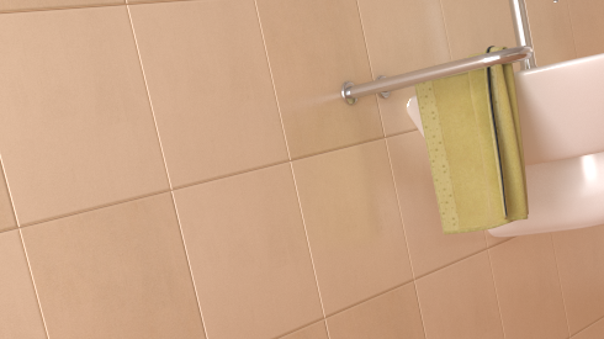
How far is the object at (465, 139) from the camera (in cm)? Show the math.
Edges: (462, 73), (493, 228)
True size ≈ 27.4 cm
Size in the image = sqrt((493 - 462)^2 + (228 - 73)^2) = 158 px
Focal length ≈ 1090 px
Depth = focal length * true size / size in the image = 1090 * 27.4 / 158 = 189.0 cm
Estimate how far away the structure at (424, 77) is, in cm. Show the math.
Edges: (341, 95), (533, 54)
True size ≈ 33.2 cm
Size in the image = sqrt((533 - 341)^2 + (95 - 54)^2) = 196 px
Depth = focal length * true size / size in the image = 1090 * 33.2 / 196 = 184.6 cm
